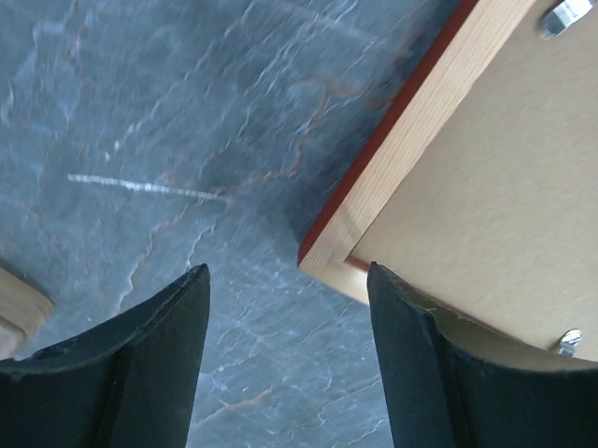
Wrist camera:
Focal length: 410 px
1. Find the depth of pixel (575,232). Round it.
The camera is 17 centimetres from pixel (575,232).
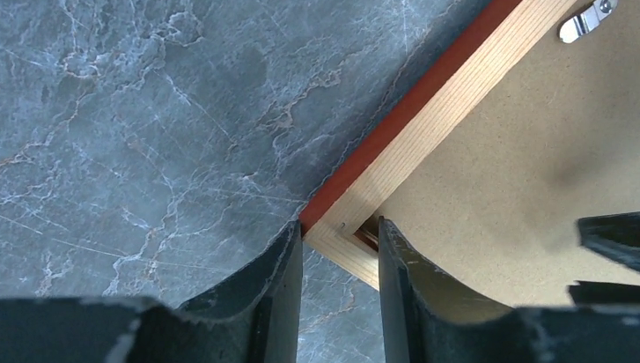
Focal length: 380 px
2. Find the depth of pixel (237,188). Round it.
The camera is 15 centimetres from pixel (237,188).
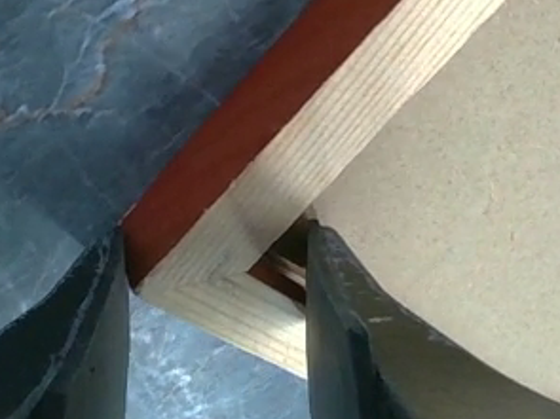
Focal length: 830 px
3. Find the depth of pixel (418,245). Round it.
The camera is 17 centimetres from pixel (418,245).
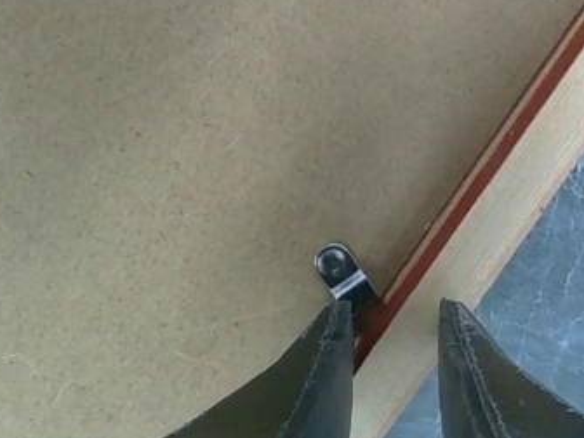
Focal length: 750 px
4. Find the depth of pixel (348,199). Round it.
The camera is 15 centimetres from pixel (348,199).
